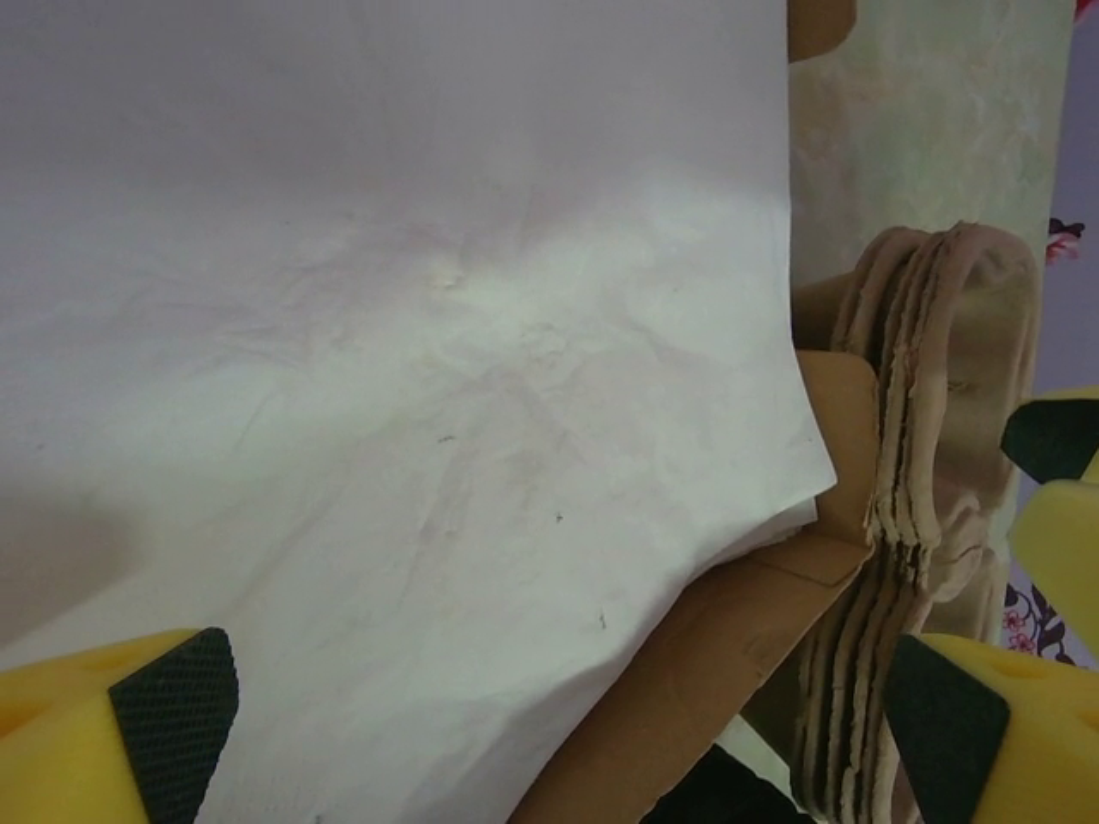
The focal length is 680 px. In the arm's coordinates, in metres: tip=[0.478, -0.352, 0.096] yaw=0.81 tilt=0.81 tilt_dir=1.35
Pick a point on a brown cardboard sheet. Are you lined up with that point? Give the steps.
Brown cardboard sheet: pixel (722, 661)
Where the gripper would land if lowered vertically: (403, 544)
Gap right in the picture ~ 0.090 m
Gap up in the picture ~ -0.050 m
Picture right, in the arm's axes = (cos(yaw), sin(yaw)) = (cos(0.81), sin(0.81)) = (0.689, 0.724)
Picture up, in the arm's axes = (-sin(yaw), cos(yaw)) = (-0.724, 0.689)
Move = gap right * picture right + gap up * picture up = 0.090 * (0.689, 0.724) + (-0.050) * (-0.724, 0.689) = (0.098, 0.031) m
New position = tip + move = (0.478, -0.352) + (0.098, 0.031) = (0.576, -0.321) m
Distance to move = sqrt(0.098**2 + 0.031**2) = 0.103 m
Lined up (within 0.02 m)? 0.103 >= 0.02, so no
